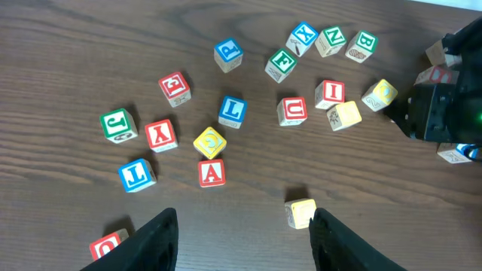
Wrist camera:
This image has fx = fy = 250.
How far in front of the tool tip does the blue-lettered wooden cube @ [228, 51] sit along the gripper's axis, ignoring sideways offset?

10.8 in.

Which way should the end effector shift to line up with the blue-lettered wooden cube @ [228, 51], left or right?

Left.

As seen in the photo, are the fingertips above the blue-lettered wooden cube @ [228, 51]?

No.

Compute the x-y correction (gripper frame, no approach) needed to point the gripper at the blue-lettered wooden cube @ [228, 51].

0.7 in left, 1.2 in up.

